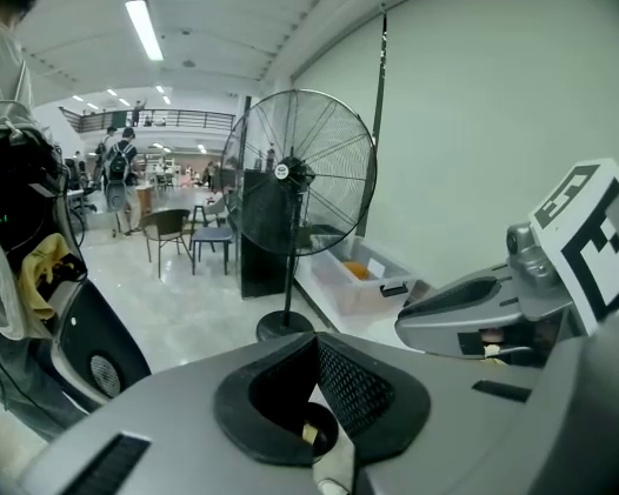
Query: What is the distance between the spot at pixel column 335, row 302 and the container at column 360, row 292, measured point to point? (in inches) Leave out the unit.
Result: 9.2
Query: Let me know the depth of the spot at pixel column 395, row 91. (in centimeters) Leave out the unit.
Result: 83.2
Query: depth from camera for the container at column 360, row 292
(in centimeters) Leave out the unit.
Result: 74.6
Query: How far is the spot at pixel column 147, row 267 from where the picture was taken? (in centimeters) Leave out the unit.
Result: 158.0
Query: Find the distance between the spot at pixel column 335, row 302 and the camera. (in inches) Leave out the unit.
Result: 36.9
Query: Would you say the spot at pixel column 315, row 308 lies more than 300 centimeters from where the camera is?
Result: No.
